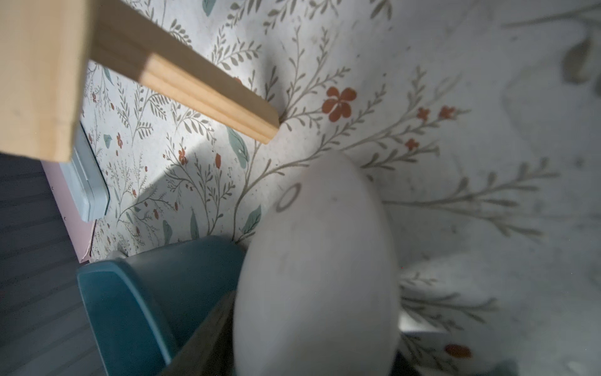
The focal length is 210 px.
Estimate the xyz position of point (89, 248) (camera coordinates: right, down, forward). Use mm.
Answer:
(-471, 141, 492)

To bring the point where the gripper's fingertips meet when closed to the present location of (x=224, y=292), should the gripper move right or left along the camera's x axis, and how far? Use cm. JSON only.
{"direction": "left", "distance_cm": 3.7}

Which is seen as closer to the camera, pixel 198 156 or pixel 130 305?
pixel 198 156

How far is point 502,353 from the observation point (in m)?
0.074

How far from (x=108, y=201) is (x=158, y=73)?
0.366m

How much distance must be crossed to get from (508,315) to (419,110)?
0.233ft

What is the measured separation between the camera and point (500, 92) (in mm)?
62

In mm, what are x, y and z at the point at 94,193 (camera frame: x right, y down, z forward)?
(-285, 13, 304)

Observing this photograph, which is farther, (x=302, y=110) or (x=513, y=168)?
(x=302, y=110)

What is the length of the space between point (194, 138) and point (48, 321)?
72.4cm

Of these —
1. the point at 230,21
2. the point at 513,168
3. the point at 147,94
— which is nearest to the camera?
the point at 513,168

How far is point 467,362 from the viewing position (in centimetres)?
8.1

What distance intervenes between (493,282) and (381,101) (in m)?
0.070

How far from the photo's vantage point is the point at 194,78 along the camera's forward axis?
2.75 inches

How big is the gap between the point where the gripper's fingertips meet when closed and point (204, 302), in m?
0.045

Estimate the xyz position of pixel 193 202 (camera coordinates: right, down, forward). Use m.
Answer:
(-0.082, 0.014, 0.178)

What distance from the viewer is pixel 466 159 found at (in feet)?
0.226

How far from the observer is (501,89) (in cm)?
6.1

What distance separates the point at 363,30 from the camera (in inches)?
3.10

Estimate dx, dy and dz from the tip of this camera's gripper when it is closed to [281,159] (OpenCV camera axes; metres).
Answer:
(-0.006, -0.063, 0.019)

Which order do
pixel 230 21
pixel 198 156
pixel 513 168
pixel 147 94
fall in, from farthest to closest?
1. pixel 147 94
2. pixel 198 156
3. pixel 230 21
4. pixel 513 168

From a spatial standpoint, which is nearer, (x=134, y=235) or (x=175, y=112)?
(x=175, y=112)

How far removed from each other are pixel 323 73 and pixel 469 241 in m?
0.081

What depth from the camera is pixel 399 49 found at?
74 millimetres

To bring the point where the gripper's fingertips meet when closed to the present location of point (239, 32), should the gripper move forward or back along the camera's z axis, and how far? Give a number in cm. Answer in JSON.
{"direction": "forward", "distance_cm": 1.8}

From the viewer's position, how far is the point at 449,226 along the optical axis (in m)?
0.076

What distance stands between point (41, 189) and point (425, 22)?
0.869 metres
